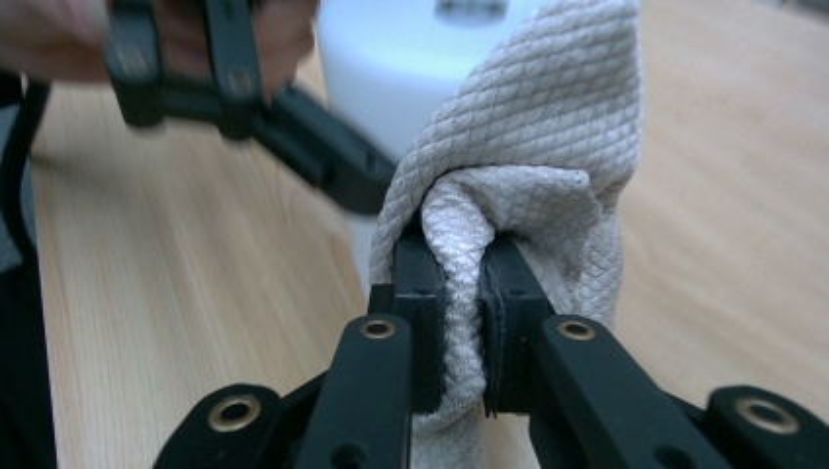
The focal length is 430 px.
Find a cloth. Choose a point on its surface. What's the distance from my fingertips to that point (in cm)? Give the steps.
Where the fingertips would meet: pixel (447, 258), depth ~ 11.2 cm
Cloth: pixel (528, 147), depth ~ 8.3 cm
Ahead = object depth - fingertip depth = 8.3 - 11.2 = -2.9 cm
Right of the fingertips ~ 1.4 cm
Down from the fingertips ~ -2.4 cm
Total distance = sqrt(ahead**2 + right**2 + down**2) = sqrt((-2.9)**2 + 1.4**2 + (-2.4)**2) = 4.0 cm
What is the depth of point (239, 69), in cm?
10.6
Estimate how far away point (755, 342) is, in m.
0.176
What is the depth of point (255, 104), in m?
0.108
